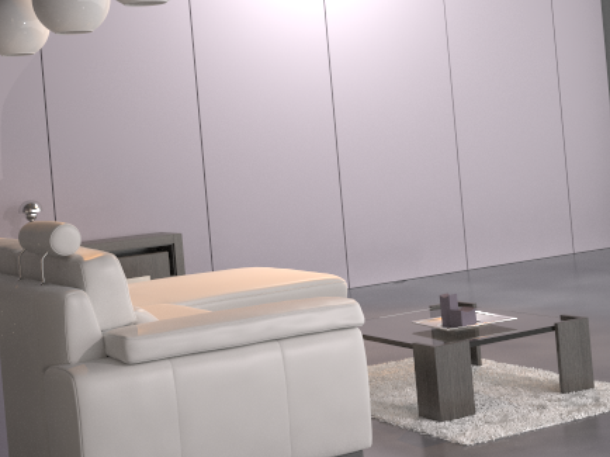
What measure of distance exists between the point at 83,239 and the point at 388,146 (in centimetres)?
229

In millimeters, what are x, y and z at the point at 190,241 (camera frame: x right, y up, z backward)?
(-741, -77, -8208)

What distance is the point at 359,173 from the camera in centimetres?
876

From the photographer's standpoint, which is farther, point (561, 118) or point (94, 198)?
point (561, 118)

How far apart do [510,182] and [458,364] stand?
5047 millimetres

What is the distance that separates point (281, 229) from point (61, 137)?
162cm

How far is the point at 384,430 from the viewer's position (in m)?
4.46

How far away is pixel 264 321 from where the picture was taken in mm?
3797

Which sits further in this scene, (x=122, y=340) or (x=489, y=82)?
(x=489, y=82)

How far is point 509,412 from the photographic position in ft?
14.7

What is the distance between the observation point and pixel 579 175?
964 cm

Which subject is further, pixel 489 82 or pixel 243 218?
pixel 489 82

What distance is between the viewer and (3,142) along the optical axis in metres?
7.66

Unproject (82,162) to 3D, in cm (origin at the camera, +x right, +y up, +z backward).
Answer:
(-139, 42, -788)

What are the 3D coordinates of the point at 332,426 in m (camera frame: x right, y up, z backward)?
(0.09, -0.61, -3.90)

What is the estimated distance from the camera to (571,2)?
9.58 metres

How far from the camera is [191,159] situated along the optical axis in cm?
820

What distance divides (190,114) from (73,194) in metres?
0.93

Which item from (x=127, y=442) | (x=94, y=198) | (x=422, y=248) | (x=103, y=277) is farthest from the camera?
(x=422, y=248)

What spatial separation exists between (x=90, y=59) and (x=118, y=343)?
4522 mm

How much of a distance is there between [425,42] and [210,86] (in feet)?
5.65

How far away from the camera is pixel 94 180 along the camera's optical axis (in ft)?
26.0

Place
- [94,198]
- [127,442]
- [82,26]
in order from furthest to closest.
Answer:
[94,198] > [82,26] > [127,442]
